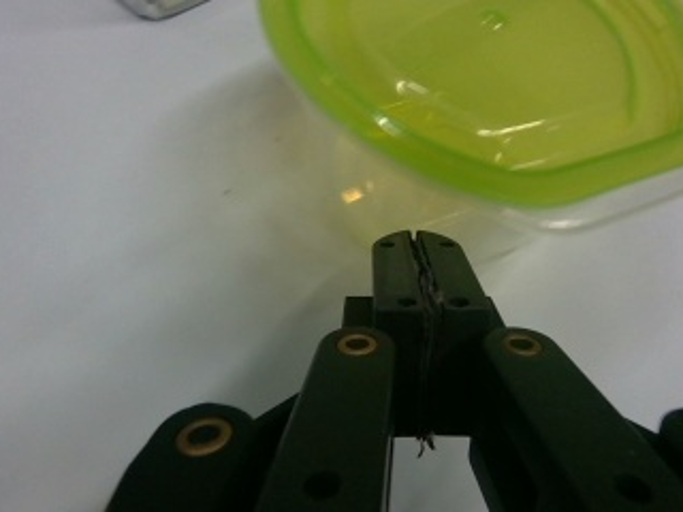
1. Pixel [432, 461] or pixel [244, 116]: which one is nearer the camera?
Options: pixel [432, 461] | pixel [244, 116]
pixel [432, 461]
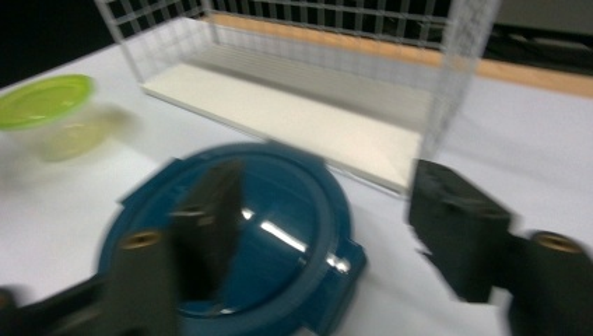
2. Pixel [302, 182] or pixel [453, 122]: which one is nearer the camera?
Options: pixel [453, 122] | pixel [302, 182]
pixel [302, 182]
